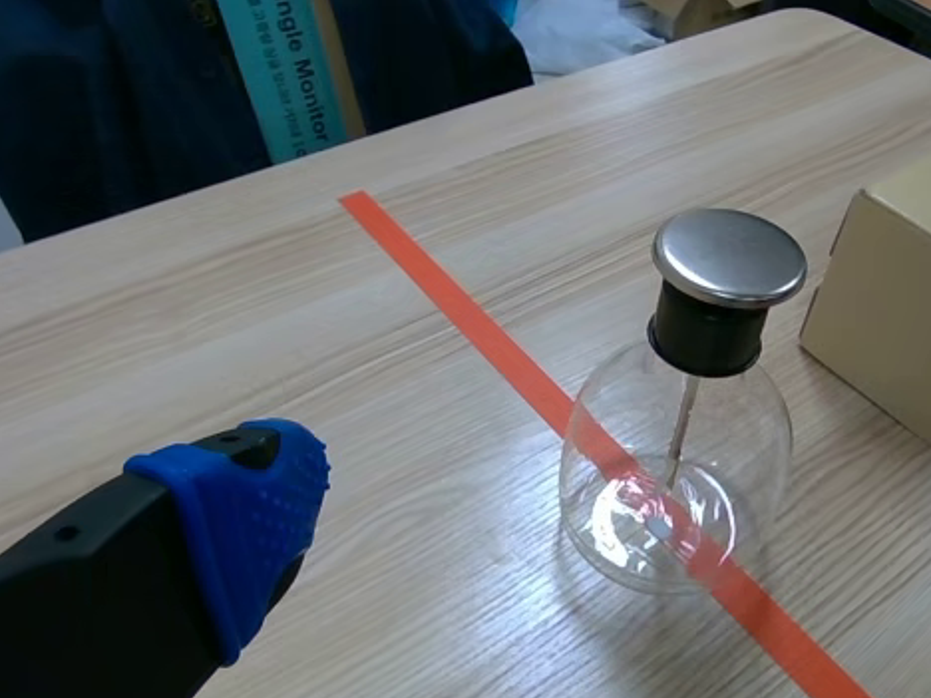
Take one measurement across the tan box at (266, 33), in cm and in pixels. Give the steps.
Actual span ≈ 8.3 cm
Opposite edges: (225, 56), (326, 1)
Span in pixels = √((326 − 225)² + (56 − 1)²) = 115 px
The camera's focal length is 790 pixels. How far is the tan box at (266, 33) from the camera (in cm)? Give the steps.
Distance = focal length × actual span ÷ span in pixels = 790 × 8.3 ÷ 115 = 57.0 cm
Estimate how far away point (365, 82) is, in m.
0.586
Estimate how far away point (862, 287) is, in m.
0.387
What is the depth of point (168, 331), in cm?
42.9
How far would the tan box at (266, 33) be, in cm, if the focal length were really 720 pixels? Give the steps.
Distance = focal length × actual span ÷ span in pixels = 720 × 8.3 ÷ 115 = 52.0 cm
